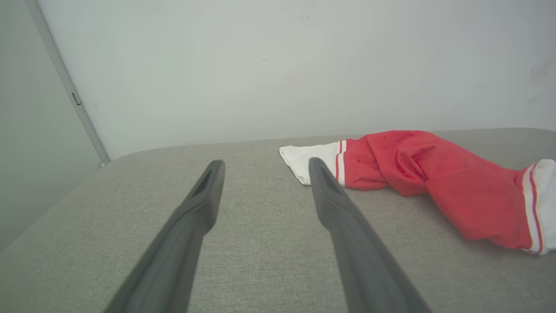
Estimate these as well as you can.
Query: Does pixel x=365, y=13 fall at a range of less than 100 centimetres from the camera? (yes/no)
Result: yes
Query: Does pixel x=133, y=13 fall at a range of less than 100 centimetres from the camera? (yes/no)
Result: yes
Query: Does pixel x=284, y=157 fall at a range of less than 70 centimetres from the camera? (yes/no)
Result: yes
Query: Does pixel x=465, y=93 fall at a range of less than 150 centimetres from the camera? (yes/no)
Result: yes
Query: Does pixel x=494, y=255 fall at a range of less than 50 centimetres from the camera? (yes/no)
Result: yes
Query: Does pixel x=172, y=39 fall at a range of less than 20 centimetres from the camera? (yes/no)
Result: no
Query: Checking: how far is pixel x=359, y=60 from my camera right now? No need to be exact. Reply in plain English.
Result: Along the camera's viewing axis, pixel x=359, y=60 is 57 centimetres out.
